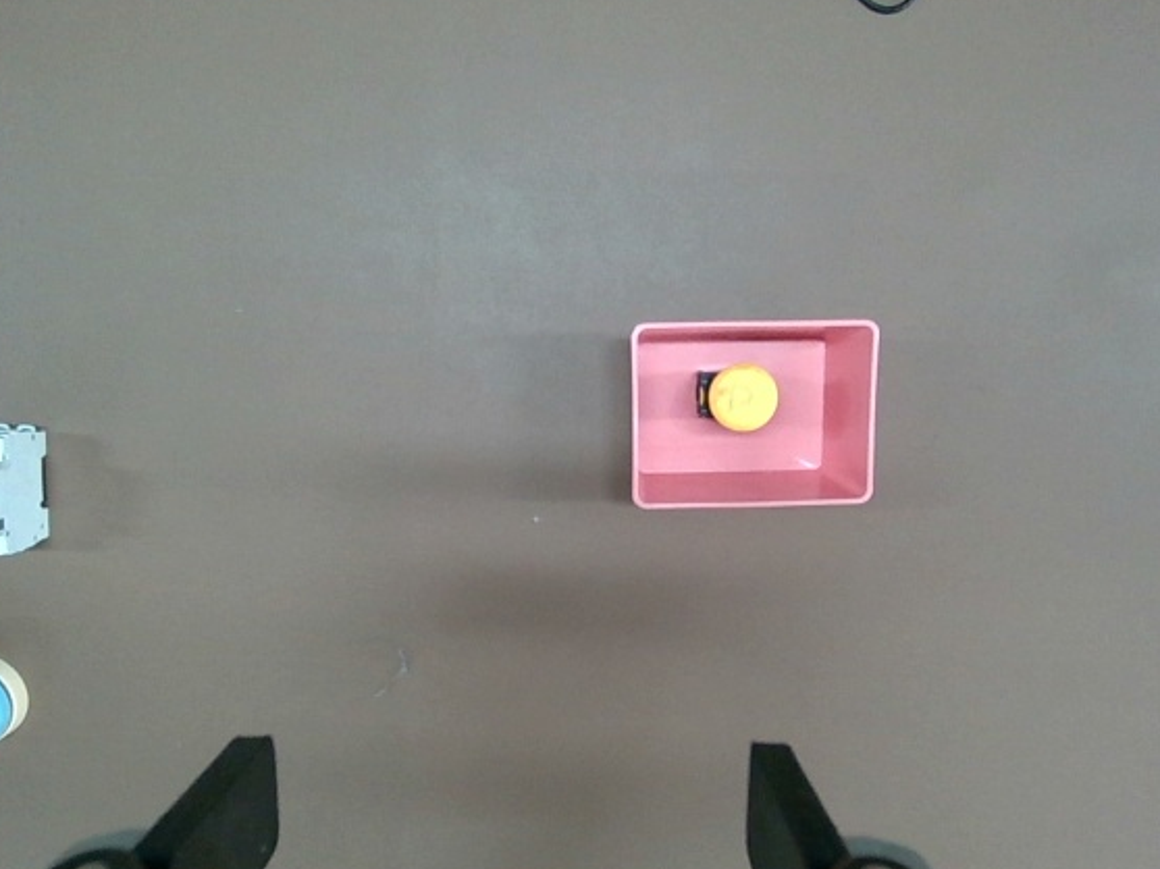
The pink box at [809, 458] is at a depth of 21.4 inches.
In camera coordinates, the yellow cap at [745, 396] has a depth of 17.9 inches.
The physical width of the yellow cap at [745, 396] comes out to 1.5 inches.
